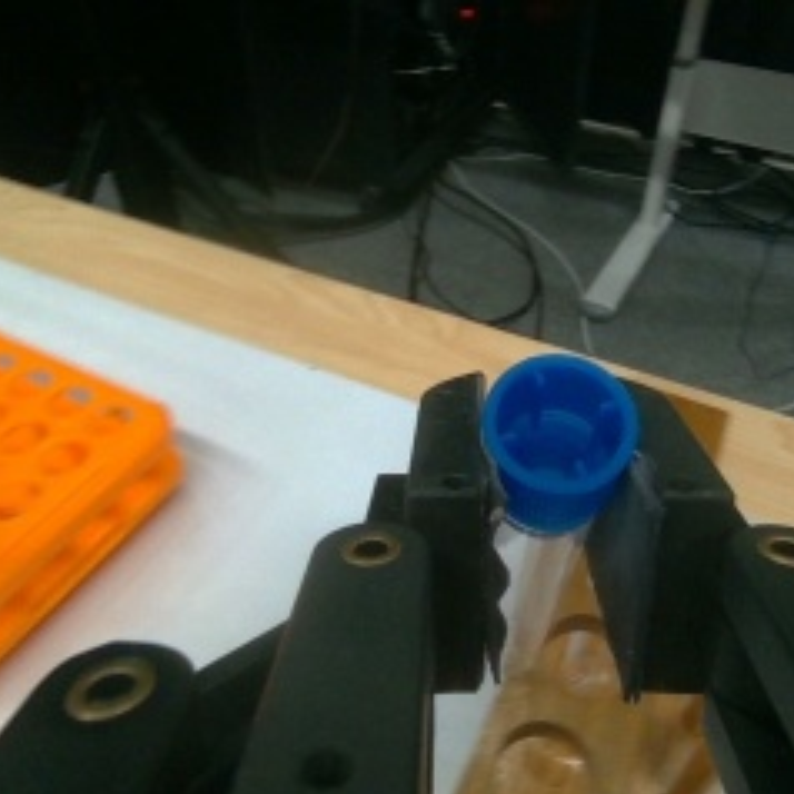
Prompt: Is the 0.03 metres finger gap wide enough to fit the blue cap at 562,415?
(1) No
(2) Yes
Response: (2) Yes

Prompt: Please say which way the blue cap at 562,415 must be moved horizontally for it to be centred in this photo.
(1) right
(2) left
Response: (2) left

